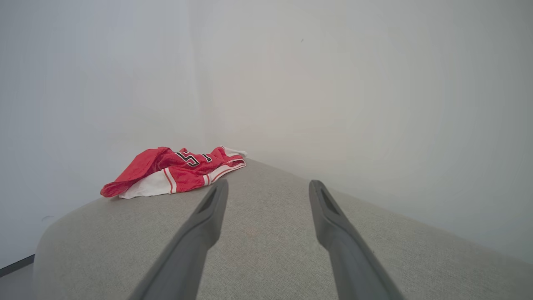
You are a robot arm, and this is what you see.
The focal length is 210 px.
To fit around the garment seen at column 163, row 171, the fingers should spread 103 millimeters.
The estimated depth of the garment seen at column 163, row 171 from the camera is 457 millimeters.
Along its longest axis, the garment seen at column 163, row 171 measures 313 millimeters.
